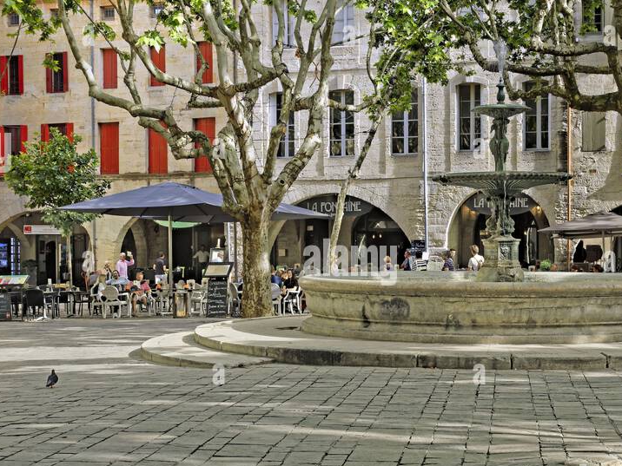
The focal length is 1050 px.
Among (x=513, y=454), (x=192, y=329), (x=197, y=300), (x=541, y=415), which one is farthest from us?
(x=197, y=300)

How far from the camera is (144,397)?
9710mm

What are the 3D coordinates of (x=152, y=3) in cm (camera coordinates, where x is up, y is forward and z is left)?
(334, 1572, 231)

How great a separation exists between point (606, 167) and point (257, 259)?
16.7 meters

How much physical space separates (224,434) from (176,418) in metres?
0.92

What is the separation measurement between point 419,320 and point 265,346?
77.1 inches

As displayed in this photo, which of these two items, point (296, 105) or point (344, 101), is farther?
point (344, 101)

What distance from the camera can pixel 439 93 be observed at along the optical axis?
113 feet

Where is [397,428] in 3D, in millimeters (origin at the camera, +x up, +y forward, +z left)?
(-1448, 7719, -640)

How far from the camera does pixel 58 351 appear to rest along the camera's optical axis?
14.8 meters

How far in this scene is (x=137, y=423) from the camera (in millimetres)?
8233

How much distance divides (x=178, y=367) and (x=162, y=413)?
12.3ft

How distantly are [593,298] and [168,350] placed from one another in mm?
5335

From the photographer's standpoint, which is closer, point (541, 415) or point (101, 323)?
point (541, 415)

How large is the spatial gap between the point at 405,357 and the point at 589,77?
76.6 feet

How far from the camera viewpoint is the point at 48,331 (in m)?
19.1

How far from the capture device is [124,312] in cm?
2519

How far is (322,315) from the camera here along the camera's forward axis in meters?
14.5

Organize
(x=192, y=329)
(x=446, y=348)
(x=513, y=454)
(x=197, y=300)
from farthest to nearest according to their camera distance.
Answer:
(x=197, y=300) > (x=192, y=329) > (x=446, y=348) > (x=513, y=454)

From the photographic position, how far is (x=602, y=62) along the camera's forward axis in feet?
107

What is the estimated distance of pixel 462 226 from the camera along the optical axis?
3487cm

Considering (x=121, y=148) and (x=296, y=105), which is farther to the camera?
(x=121, y=148)

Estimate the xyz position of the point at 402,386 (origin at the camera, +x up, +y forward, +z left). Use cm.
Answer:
(-148, 1005, -88)
